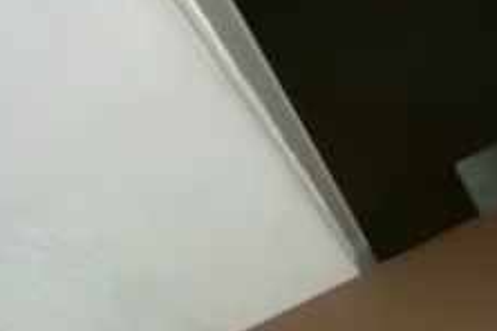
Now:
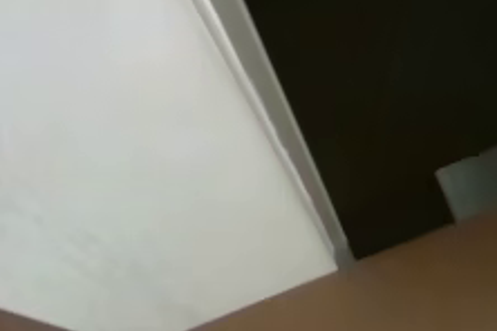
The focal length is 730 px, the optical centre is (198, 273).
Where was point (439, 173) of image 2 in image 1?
[459, 165]
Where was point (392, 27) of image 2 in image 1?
[395, 17]
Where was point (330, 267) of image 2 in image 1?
[352, 272]
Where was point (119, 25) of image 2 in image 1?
[100, 35]
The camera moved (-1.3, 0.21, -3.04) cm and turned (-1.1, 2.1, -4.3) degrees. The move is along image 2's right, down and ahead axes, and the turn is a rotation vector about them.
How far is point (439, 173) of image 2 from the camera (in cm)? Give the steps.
Match in image 1: (459, 165)
Lens distortion: small
With the camera's turn undone = (459, 165) rotated by (1.1, -2.1, 4.3) degrees = (438, 171)
Parallax in y = 171 - 173 = -2 px, too small to triangulate
Depth ≈ 99.1 cm
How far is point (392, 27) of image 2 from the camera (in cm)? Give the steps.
Match in image 1: (395, 17)
Lens distortion: small
With the camera's turn undone = (395, 17) rotated by (1.1, -2.1, 4.3) degrees = (387, 18)
Parallax in y = 18 - 27 = -9 px, too small to triangulate
Depth ≈ 65.3 cm
